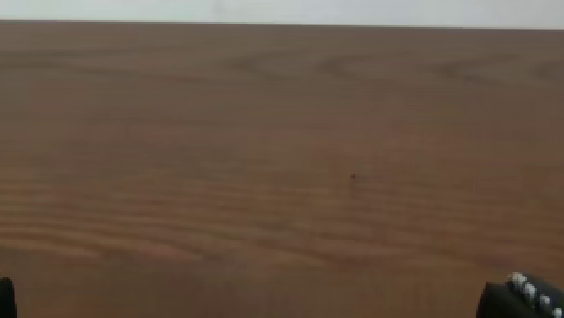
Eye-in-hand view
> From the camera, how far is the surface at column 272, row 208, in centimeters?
In camera coordinates, the surface at column 272, row 208 has a depth of 36.3cm.
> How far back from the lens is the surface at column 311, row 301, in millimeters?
Along the camera's viewing axis, the surface at column 311, row 301 is 306mm out.
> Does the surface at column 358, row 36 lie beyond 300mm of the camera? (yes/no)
Yes
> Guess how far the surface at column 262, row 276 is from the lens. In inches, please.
Along the camera's viewing axis, the surface at column 262, row 276 is 12.5in out.
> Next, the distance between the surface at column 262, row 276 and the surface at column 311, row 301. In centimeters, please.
The Euclidean distance from the surface at column 262, row 276 to the surface at column 311, row 301 measures 3.2cm.
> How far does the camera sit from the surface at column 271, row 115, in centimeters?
The surface at column 271, row 115 sits 45.5cm from the camera.
